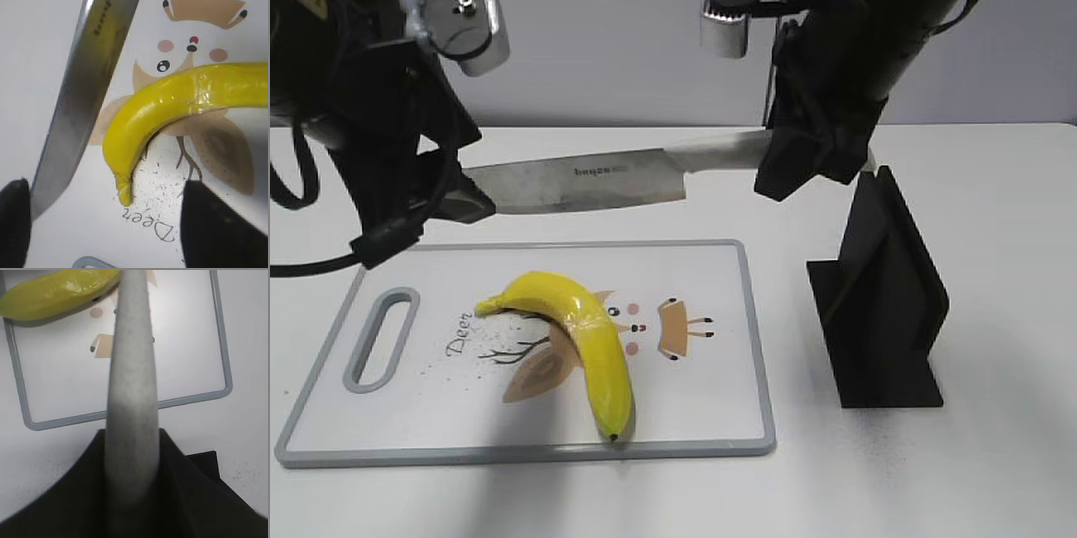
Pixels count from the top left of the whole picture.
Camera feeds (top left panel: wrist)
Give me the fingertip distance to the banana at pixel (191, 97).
6.5 inches
